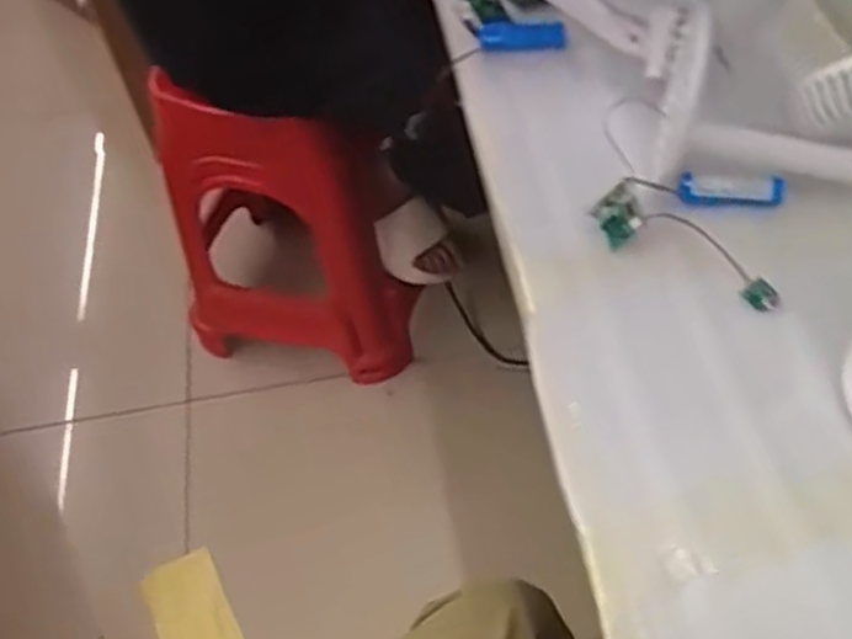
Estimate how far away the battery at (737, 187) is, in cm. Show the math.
Opposite edges: (676, 188), (784, 194)
True span ~ 7.0 cm
Span in pixels = sqrt((784 - 676)**2 + (194 - 188)**2) = 108 px
Focal length ~ 870 px
Depth = focal length * true span / span in pixels = 870 * 7.0 / 108 = 56.4 cm
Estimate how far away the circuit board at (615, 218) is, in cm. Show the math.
Opposite edges: (606, 192), (633, 235)
True span ~ 3.2 cm
Span in pixels = sqrt((633 - 606)**2 + (235 - 192)**2) = 51 px
Depth = focal length * true span / span in pixels = 870 * 3.2 / 51 = 54.6 cm
